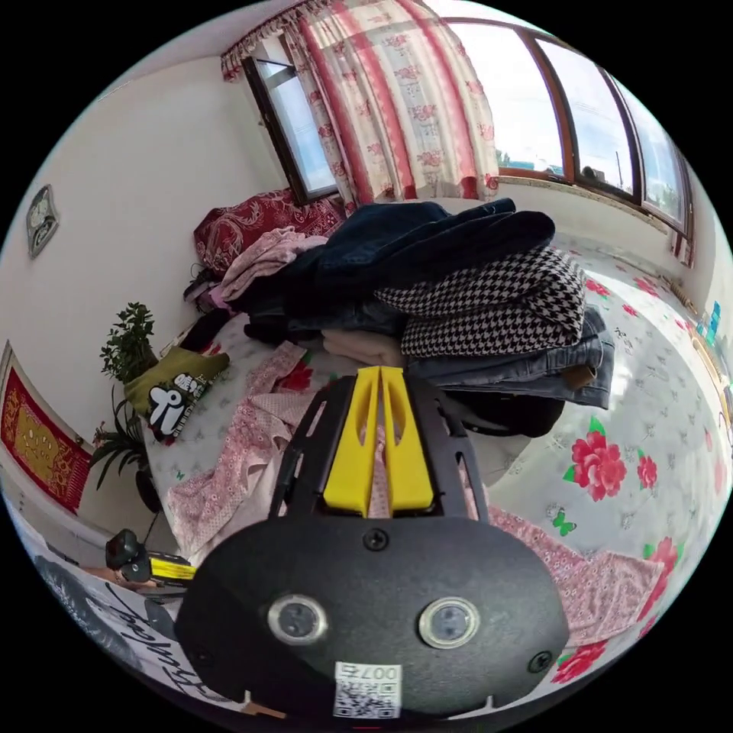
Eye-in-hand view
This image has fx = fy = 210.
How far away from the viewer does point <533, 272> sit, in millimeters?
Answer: 163 mm
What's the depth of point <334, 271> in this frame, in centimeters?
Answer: 29.5 cm
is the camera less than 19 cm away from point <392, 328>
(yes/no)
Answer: no
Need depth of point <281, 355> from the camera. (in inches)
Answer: 25.1 in
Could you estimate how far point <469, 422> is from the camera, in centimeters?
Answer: 34.9 cm
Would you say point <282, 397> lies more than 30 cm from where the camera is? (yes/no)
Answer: yes
